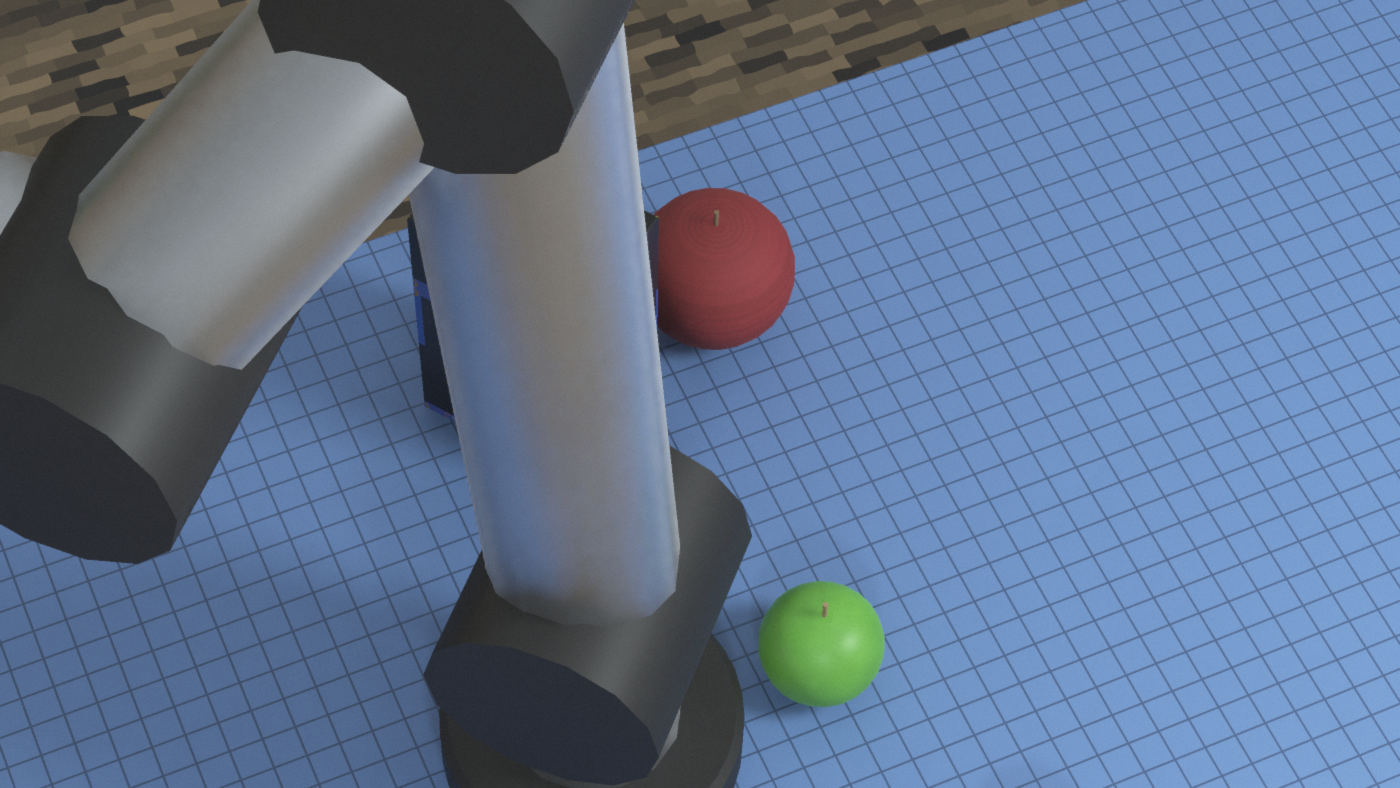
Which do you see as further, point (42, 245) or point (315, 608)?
point (315, 608)

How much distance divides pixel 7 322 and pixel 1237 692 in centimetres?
69.3

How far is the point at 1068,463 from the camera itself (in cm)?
157.6

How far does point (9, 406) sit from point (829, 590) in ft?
1.72

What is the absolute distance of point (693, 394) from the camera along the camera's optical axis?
5.231 feet

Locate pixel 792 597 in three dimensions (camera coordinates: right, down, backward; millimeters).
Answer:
(44, 96, -1473)

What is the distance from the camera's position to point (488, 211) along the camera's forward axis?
1.08m

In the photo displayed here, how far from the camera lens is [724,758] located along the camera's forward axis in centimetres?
144.2

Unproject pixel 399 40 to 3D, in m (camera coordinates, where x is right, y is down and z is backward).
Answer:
(-0.095, -0.111, -0.987)

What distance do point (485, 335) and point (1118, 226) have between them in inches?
23.61

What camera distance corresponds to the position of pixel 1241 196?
5.485ft

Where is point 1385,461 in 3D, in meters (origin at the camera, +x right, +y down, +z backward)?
(0.346, 0.034, -1.581)

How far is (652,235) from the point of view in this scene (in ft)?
4.79

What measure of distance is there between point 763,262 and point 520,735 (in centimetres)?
31.0

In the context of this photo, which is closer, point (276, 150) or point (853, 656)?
point (276, 150)

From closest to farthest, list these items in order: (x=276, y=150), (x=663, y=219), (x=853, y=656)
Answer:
(x=276, y=150) → (x=853, y=656) → (x=663, y=219)

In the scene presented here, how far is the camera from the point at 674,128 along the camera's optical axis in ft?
9.40

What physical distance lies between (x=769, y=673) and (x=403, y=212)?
139.6 cm

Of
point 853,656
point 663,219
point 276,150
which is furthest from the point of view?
point 663,219

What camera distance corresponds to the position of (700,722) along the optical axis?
1.45m

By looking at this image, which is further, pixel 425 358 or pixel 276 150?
pixel 425 358

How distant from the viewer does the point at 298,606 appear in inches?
59.90

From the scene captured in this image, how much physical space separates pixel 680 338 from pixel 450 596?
177 mm
